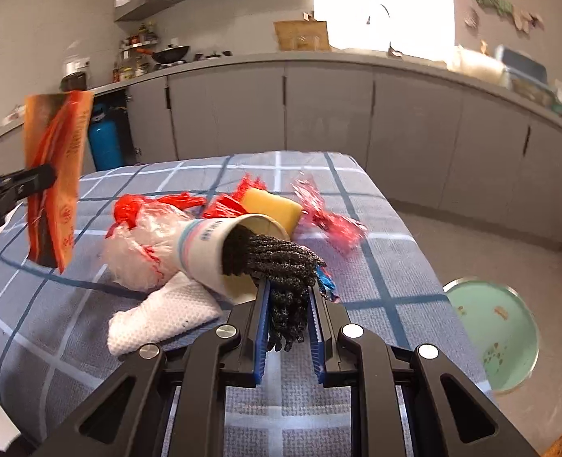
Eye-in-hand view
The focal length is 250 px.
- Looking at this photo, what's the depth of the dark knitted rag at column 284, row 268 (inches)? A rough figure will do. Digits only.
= 4
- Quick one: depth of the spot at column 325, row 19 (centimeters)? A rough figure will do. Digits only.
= 121
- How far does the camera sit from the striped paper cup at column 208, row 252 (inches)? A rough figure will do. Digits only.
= 6
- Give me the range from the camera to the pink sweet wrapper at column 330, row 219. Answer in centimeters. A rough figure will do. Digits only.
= 28
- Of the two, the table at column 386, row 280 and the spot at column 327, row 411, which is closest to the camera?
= spot at column 327, row 411
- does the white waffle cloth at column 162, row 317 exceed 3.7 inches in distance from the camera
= Yes.
